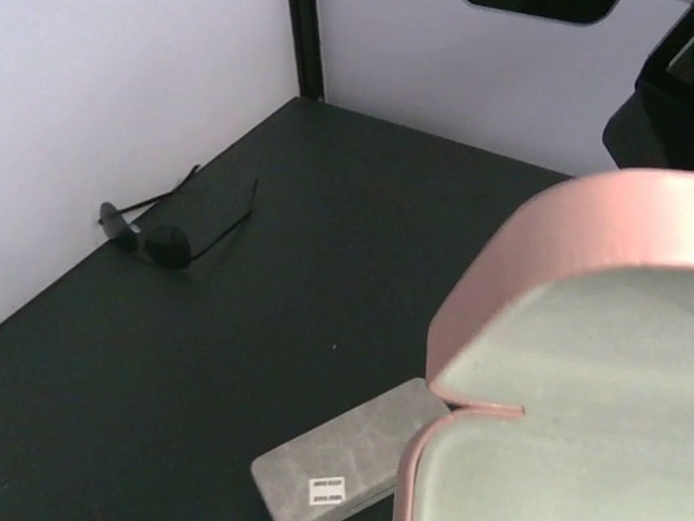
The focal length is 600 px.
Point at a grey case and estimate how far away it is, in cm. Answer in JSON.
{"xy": [323, 476], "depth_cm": 44.6}
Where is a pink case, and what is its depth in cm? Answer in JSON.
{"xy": [663, 466], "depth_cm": 13.6}
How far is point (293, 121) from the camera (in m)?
0.854
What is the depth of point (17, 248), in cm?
62.4
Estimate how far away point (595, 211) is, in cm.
7.3
